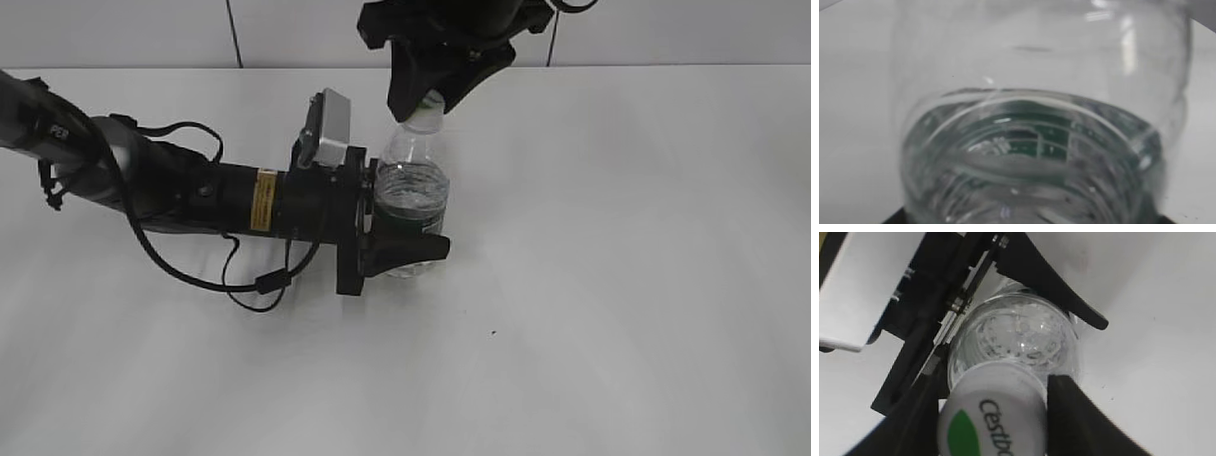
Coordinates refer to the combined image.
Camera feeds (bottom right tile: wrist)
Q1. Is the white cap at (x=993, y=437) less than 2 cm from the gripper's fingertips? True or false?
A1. false

